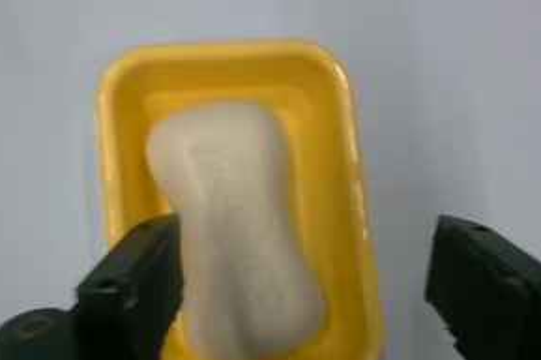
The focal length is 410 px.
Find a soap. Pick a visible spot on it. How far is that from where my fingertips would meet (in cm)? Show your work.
Where the fingertips would meet: at (297, 248), depth ≈ 11.2 cm
Soap: at (238, 229), depth ≈ 13.5 cm
Ahead = object depth - fingertip depth = 13.5 - 11.2 = 2.3 cm
Right of the fingertips ≈ -1.8 cm
Down from the fingertips ≈ -0.5 cm
Total distance = sqrt(ahead^2 + right^2 + down^2) = sqrt(2.3^2 + (-1.8)^2 + (-0.5)^2) = 3.0 cm
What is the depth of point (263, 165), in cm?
13.9
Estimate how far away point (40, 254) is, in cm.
16.6
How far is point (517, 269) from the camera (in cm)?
7.3
